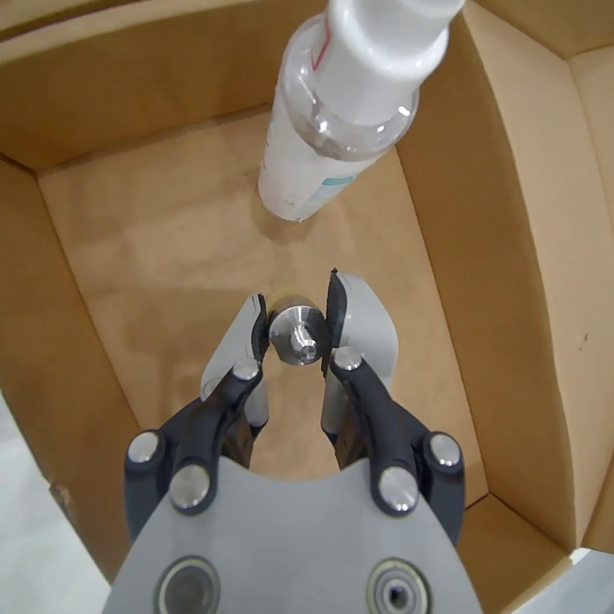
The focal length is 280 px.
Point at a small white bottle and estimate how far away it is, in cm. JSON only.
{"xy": [353, 69], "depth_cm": 5.4}
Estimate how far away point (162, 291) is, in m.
0.154
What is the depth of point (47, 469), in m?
0.090
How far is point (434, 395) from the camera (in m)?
0.194
